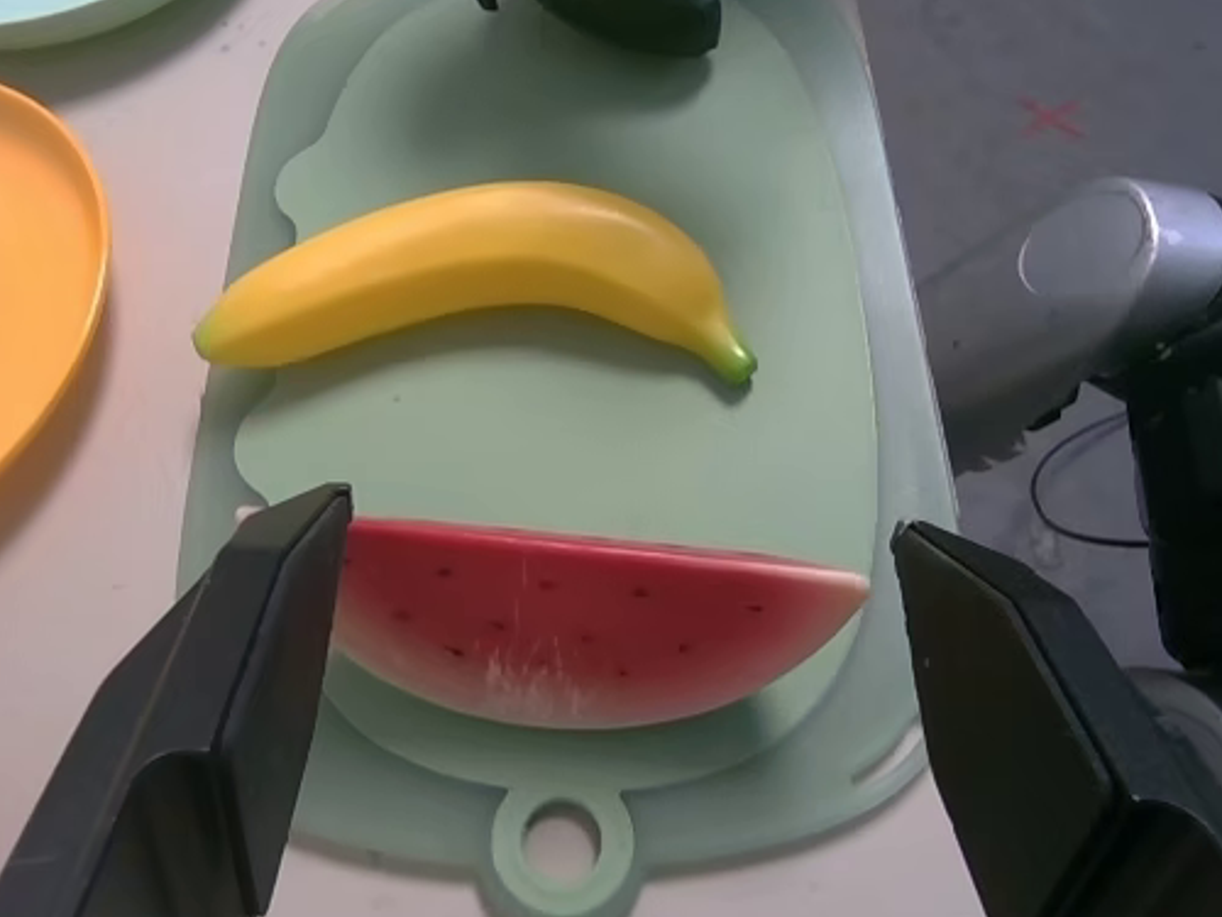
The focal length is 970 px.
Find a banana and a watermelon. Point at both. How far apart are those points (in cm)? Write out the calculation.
Banana: at (519, 243), depth ≈ 26.6 cm
Watermelon: at (507, 627), depth ≈ 19.8 cm
Gap in the image plane ≈ 9.6 cm
Depth gap = 26.6 - 19.8 = 6.8 cm
Straight-line distance = √(gap in the image plane² + depth gap²) = √(9.6² + 6.8²) = 11.8 cm
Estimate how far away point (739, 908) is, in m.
0.21
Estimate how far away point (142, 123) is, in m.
0.35
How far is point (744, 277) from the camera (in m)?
0.29
